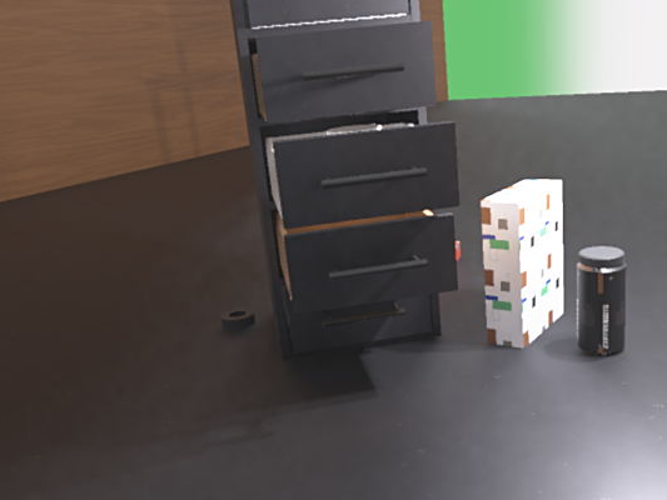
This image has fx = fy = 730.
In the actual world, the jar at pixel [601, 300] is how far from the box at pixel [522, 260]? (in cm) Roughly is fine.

From the jar at pixel [601, 300] to the box at pixel [522, 260] it is 13 cm.

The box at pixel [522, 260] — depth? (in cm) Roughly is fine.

From the viewpoint of this photo, the box at pixel [522, 260] is 108 cm away.

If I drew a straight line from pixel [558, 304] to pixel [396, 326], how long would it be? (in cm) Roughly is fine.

The distance from pixel [558, 304] to pixel [396, 326] is 28 cm.

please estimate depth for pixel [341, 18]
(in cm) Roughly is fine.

The depth at pixel [341, 18] is 105 cm.

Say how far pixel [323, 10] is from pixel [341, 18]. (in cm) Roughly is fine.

Going straight from pixel [323, 10] to pixel [341, 18] covers 3 cm.

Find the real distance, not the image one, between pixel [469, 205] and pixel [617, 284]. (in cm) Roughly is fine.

Between pixel [469, 205] and pixel [617, 284], the distance is 112 cm.

